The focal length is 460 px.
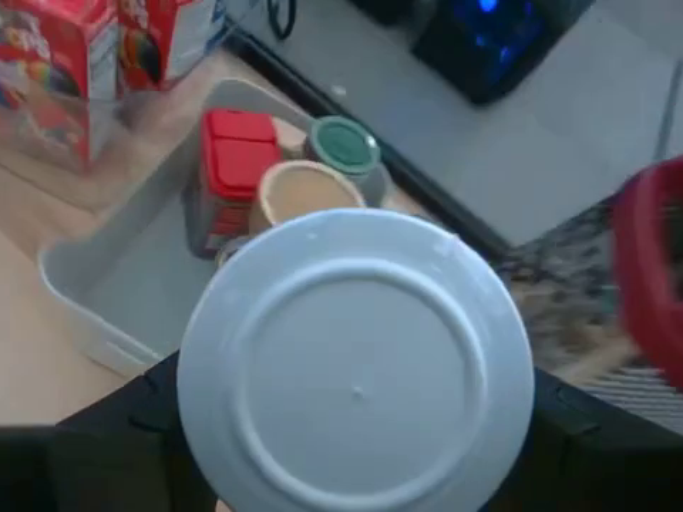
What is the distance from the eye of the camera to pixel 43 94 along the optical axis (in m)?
0.26

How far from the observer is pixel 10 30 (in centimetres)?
23.0

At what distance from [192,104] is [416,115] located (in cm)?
191.0

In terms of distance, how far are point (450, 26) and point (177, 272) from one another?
2.37 metres

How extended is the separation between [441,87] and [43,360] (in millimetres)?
2403

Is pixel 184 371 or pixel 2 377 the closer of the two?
pixel 184 371

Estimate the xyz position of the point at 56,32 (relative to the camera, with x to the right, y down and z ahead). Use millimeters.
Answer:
(-148, -117, 227)

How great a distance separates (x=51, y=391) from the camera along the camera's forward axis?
0.792ft

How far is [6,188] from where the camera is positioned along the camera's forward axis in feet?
0.94

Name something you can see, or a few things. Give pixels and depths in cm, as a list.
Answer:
- white-capped jar (356, 376): 6.0 cm

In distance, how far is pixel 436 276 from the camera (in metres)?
0.06

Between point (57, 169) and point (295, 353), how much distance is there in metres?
0.32

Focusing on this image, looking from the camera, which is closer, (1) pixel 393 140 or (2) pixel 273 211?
(2) pixel 273 211

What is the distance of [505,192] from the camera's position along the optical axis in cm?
214.4

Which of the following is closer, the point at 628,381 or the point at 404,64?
the point at 628,381

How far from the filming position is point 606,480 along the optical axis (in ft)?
0.18

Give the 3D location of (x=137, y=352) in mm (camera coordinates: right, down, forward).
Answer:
(-101, 48, 220)

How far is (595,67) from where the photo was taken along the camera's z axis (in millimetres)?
3307
